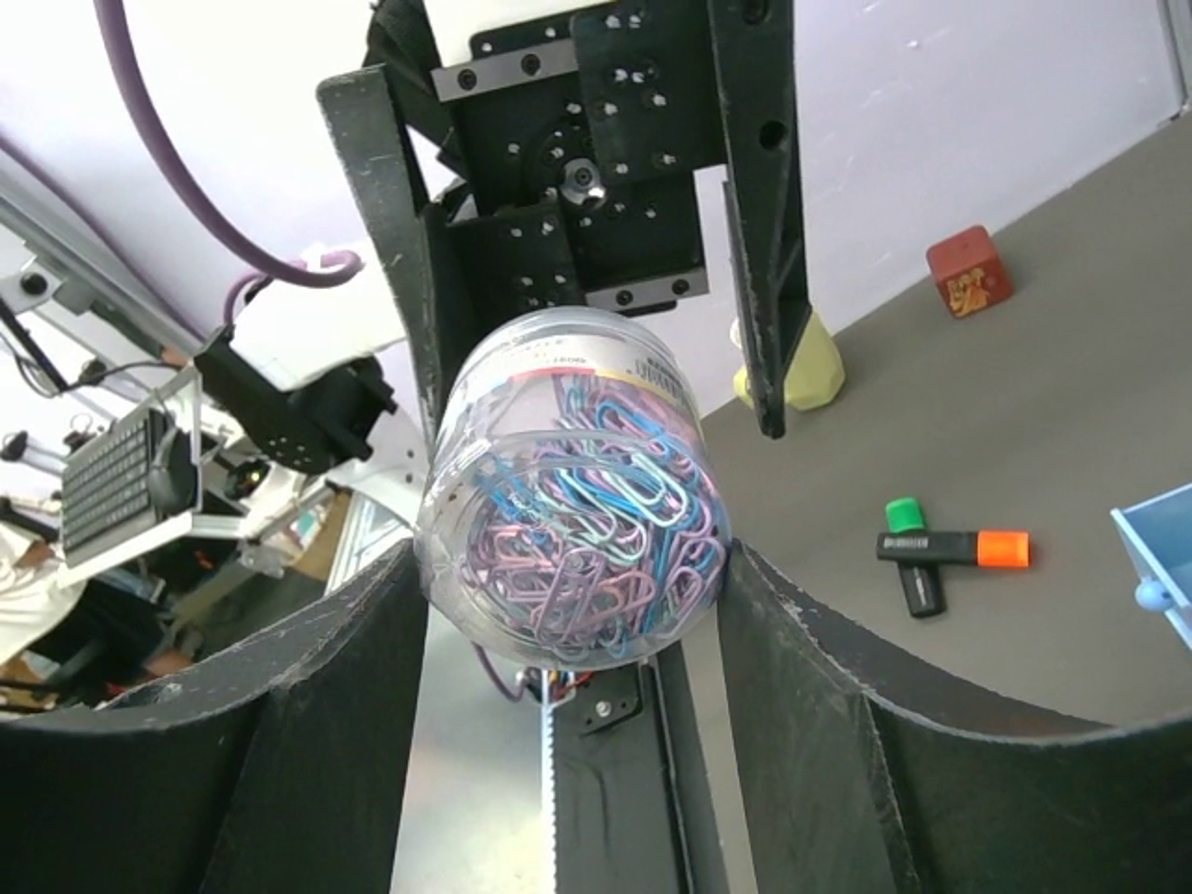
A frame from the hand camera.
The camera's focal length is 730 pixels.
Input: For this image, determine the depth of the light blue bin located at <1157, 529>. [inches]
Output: ~17.4 in.
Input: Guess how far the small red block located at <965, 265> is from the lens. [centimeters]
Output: ~67.3 cm.
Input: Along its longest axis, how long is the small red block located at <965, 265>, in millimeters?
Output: ~76 mm.
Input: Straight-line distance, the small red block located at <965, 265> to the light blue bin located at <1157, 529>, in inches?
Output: ~12.6 in.
